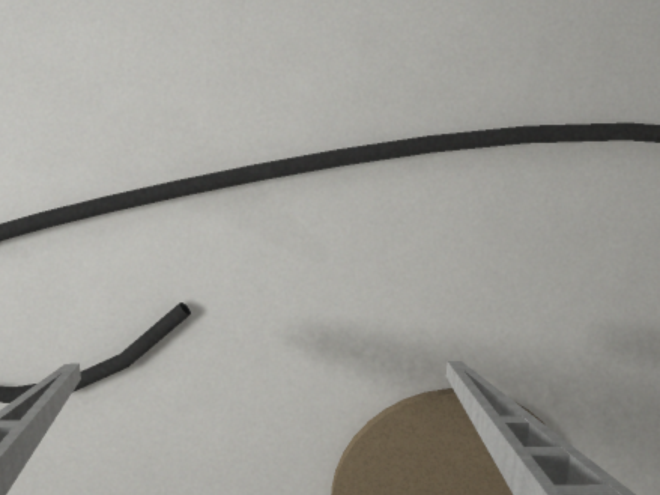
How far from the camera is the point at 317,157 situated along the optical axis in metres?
0.172

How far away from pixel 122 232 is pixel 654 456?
22.7 cm

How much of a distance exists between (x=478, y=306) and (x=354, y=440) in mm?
71

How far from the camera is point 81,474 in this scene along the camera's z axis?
19.7 centimetres

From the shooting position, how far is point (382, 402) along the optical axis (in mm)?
201

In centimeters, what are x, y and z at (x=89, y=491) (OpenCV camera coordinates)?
(-9.8, 9.9, 19.9)

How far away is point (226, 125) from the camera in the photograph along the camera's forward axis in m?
0.172

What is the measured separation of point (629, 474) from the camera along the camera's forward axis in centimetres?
21.7

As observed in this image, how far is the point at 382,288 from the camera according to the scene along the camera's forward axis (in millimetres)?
190

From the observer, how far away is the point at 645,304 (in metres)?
0.201

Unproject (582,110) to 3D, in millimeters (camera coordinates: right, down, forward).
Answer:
(88, -49, 182)

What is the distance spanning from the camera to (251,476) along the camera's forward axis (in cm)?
20.4

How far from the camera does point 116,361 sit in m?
0.182

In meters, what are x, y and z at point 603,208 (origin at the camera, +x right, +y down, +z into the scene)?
(0.099, -0.015, 0.191)

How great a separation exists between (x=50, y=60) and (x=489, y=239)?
16.9 cm
